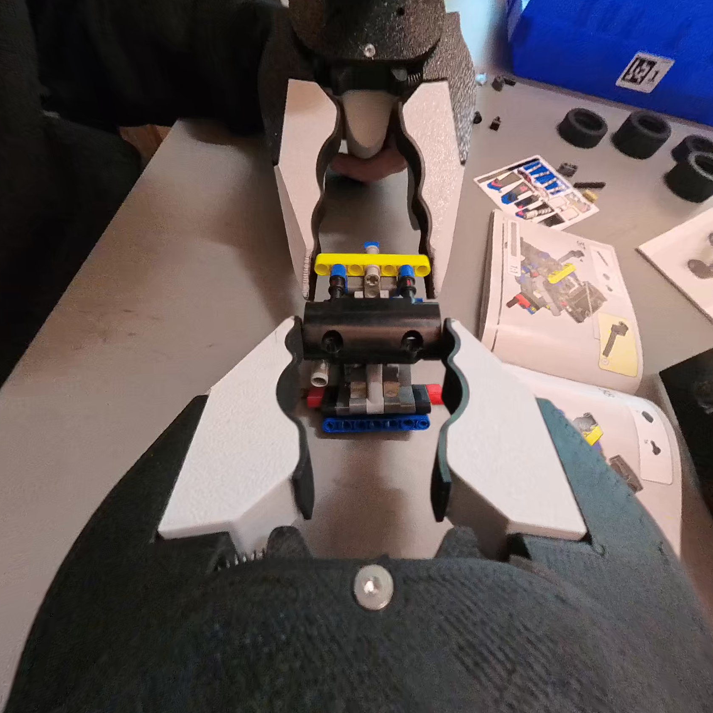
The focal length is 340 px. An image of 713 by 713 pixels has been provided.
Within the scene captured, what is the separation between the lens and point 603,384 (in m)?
0.209

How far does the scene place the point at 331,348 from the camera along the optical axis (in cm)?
14.1

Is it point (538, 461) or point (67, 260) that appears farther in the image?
point (67, 260)

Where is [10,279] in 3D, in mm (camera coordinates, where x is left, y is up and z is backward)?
(196, 45, -203)

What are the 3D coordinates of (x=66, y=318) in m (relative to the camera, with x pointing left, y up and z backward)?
(0.163, 0.022, -0.200)

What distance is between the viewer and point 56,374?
0.187m

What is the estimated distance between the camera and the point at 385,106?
0.598ft

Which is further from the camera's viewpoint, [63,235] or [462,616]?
[63,235]

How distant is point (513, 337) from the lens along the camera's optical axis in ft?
0.695

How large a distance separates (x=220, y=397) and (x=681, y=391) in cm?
26.4

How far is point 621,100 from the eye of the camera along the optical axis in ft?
1.185

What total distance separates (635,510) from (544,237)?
251mm

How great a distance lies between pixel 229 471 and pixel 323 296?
0.167 m

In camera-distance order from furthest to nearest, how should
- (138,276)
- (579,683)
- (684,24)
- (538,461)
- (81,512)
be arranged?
(684,24)
(138,276)
(81,512)
(538,461)
(579,683)

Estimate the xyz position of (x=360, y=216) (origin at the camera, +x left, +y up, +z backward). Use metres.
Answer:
(-0.004, 0.107, -0.255)

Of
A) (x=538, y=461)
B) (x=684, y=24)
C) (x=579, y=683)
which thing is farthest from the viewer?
(x=684, y=24)

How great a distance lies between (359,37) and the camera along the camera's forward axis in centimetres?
15.4

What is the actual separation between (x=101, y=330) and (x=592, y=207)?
1.246ft

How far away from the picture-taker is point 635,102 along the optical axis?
35.9 centimetres

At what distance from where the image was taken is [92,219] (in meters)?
0.246

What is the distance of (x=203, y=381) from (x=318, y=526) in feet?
0.324

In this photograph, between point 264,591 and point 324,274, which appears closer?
point 264,591

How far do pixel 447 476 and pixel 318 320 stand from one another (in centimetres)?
8.6
